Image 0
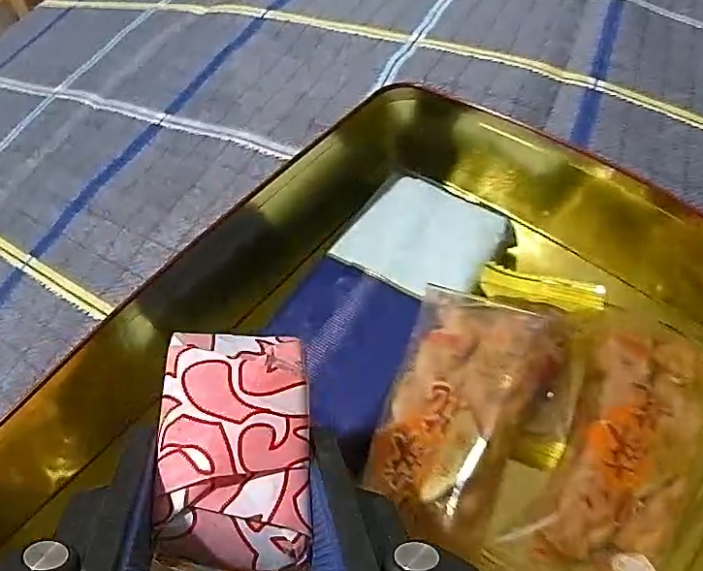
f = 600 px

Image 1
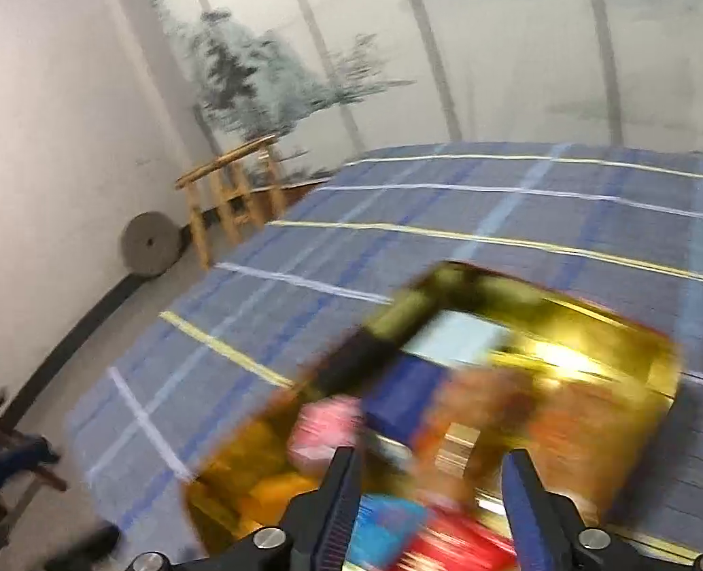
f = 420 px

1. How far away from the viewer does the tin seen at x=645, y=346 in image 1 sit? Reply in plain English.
Around 17.8 centimeters.
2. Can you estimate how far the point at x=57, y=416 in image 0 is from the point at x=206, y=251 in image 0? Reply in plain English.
Approximately 6.9 centimeters.
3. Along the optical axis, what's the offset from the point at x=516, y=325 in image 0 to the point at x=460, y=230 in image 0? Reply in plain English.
Roughly 4.9 centimeters farther from the camera.
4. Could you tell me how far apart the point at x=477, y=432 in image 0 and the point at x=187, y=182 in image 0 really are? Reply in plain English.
About 18.4 centimeters apart.
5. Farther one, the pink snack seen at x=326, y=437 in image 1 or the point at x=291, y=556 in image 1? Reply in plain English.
The pink snack seen at x=326, y=437 in image 1, I'd say.
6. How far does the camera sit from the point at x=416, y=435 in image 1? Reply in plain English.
The camera is 21.8 centimeters from the point at x=416, y=435 in image 1.
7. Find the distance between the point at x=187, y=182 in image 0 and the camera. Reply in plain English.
It's 26.9 centimeters away.
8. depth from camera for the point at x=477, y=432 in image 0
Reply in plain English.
The point at x=477, y=432 in image 0 sits about 14.6 centimeters away.
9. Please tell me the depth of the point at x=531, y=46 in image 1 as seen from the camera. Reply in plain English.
88.6 centimeters or so.
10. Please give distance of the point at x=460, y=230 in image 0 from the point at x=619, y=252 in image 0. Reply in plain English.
It's about 6.0 centimeters.
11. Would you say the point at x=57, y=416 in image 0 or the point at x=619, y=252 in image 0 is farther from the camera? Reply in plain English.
Probably the point at x=619, y=252 in image 0.
